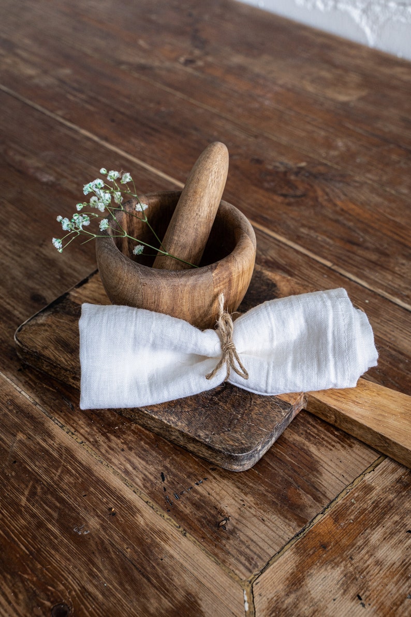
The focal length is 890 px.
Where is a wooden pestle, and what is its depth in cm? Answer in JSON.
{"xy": [196, 210], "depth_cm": 72.9}
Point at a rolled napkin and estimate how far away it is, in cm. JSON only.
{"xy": [194, 353], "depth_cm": 70.3}
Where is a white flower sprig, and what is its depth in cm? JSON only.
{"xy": [104, 206], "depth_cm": 73.9}
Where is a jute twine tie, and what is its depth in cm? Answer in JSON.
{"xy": [226, 345], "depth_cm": 69.6}
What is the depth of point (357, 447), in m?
0.707
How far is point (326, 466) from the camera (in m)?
0.692
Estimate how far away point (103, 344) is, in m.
0.702
